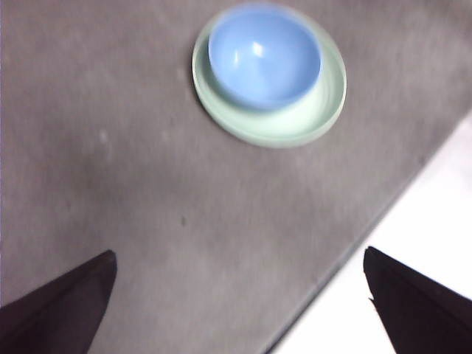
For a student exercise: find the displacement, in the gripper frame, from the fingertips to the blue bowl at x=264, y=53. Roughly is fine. right: 1 in, up: 3 in, forward: 15 in
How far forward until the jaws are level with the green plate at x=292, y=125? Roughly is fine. approx. 13 in
